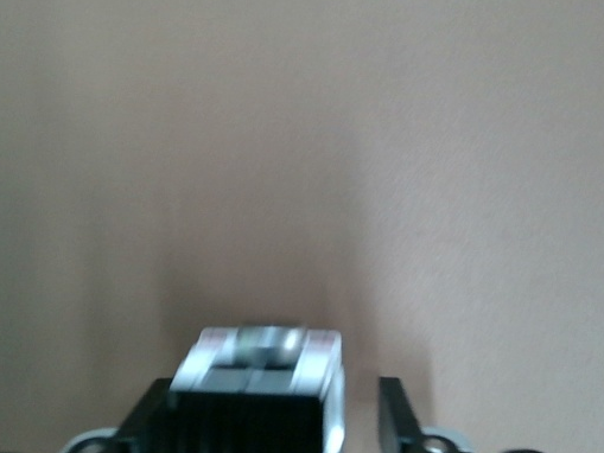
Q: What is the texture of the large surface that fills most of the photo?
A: It looks mostly smooth and plain, with a faint fine grain.
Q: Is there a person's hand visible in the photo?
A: No, there is no hand in view.
Q: Less than 30 centimetres from the camera: is that where the spot near <252, 444> is? Reply YES or NO.
A: YES.
Q: Is the spot at pixel <152, 377> less than 21 centimetres out from the lens? Reply YES or NO.
A: YES.
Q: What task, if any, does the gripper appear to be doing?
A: No clear task can be made out, as only a plain surface and some hardware at the bottom edge are in view.
